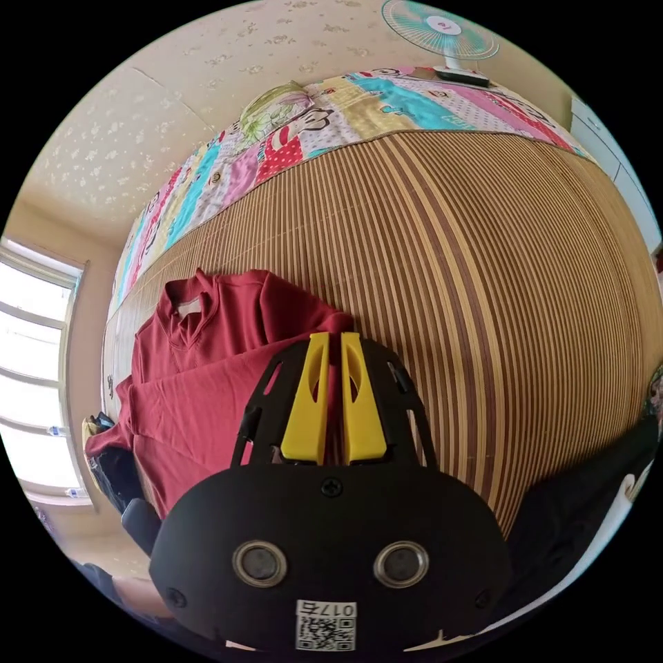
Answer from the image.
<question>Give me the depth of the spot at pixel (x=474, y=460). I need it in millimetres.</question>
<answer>approximately 122 mm</answer>
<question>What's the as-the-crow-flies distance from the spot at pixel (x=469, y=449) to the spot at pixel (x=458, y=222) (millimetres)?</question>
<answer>approximately 218 mm</answer>
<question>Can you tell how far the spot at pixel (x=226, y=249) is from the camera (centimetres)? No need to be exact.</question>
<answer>approximately 27 cm</answer>
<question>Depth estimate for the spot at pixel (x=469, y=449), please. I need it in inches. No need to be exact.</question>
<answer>approximately 5 in</answer>
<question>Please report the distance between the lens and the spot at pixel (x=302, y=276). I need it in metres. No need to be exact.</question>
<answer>approximately 0.21 m</answer>
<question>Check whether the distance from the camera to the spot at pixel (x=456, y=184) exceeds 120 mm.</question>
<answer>yes</answer>
